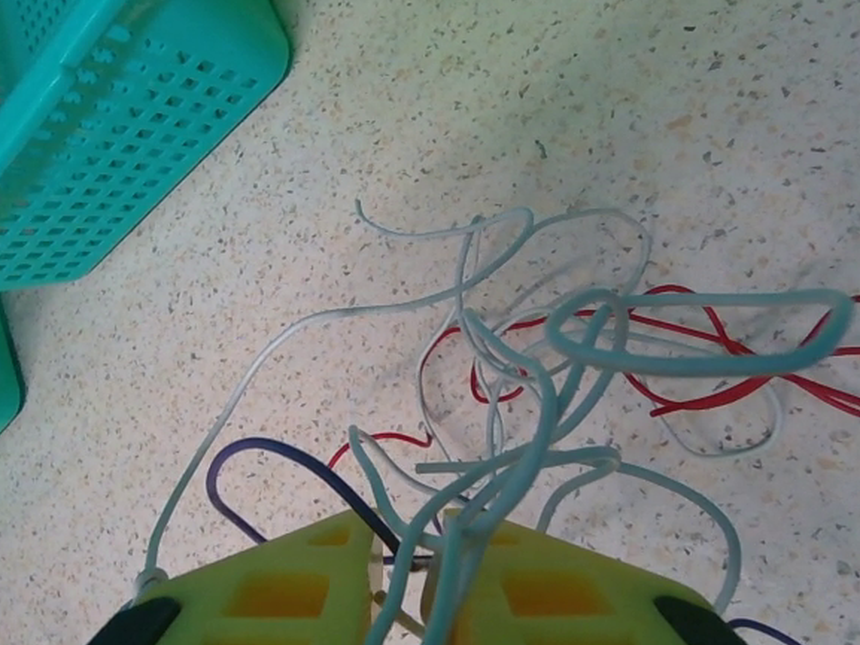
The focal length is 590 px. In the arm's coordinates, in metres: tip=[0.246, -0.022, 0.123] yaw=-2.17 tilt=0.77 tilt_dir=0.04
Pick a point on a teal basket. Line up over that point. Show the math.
Teal basket: at (88, 75)
Going straight down, the gripper lands at: (583, 465)
Gap right in the image ≈ -0.134 m
Gap up in the image ≈ 0.131 m
Image right, in the arm's axes = (cos(yaw), sin(yaw)) = (cos(-2.17), sin(-2.17)) = (-0.564, -0.826)
Image up, in the arm's axes = (-sin(yaw), cos(yaw)) = (0.826, -0.564)
Move = gap right * image right + gap up * image up = -0.134 * (-0.564, -0.826) + 0.131 * (0.826, -0.564) = (0.184, 0.037) m
Goal = tip + move = (0.246, -0.022) + (0.184, 0.037) = (0.430, 0.015) m
Length of the move = sqrt(0.184^2 + 0.037^2) = 0.188 m
Already lined up (within 0.02 m)? 0.188 >= 0.02, so no
